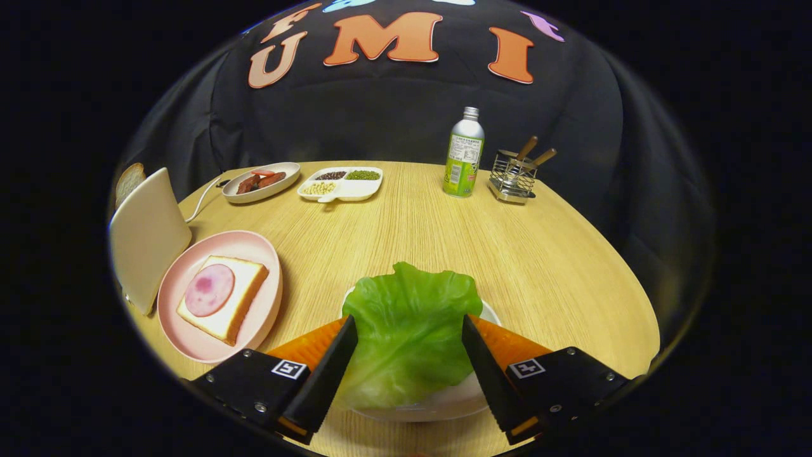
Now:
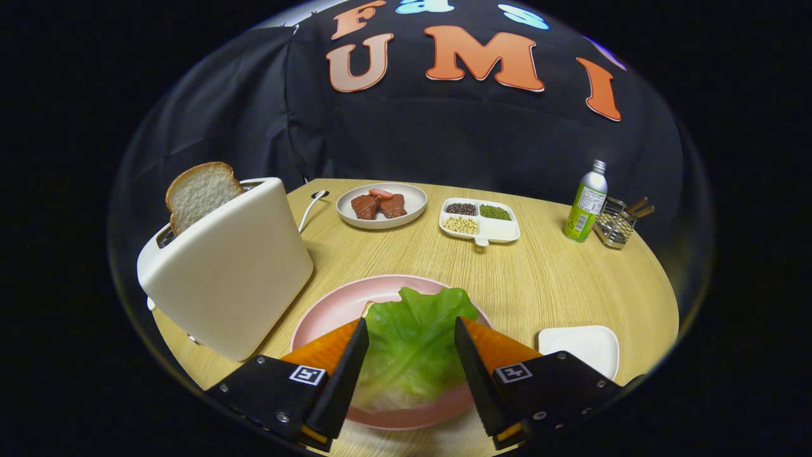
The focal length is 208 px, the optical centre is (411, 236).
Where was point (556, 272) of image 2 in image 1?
[411, 225]
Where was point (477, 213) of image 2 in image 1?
[342, 177]
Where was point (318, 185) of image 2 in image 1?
[226, 175]
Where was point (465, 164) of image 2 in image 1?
[355, 138]
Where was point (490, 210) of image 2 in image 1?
[360, 174]
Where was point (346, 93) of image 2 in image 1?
[259, 89]
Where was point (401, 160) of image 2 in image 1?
[299, 143]
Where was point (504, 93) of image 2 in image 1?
[397, 68]
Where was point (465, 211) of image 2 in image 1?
[333, 177]
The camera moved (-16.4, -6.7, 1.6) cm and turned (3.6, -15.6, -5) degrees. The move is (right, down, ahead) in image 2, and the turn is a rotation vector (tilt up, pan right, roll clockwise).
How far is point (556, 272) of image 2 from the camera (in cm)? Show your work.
Same point in image 1: (411, 225)
Lens distortion: too large to triangulate
Depth by eye ≈ 29.4 cm
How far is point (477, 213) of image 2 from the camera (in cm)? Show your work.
Same point in image 1: (342, 177)
Lens distortion: too large to triangulate
Depth by eye ≈ 44.8 cm
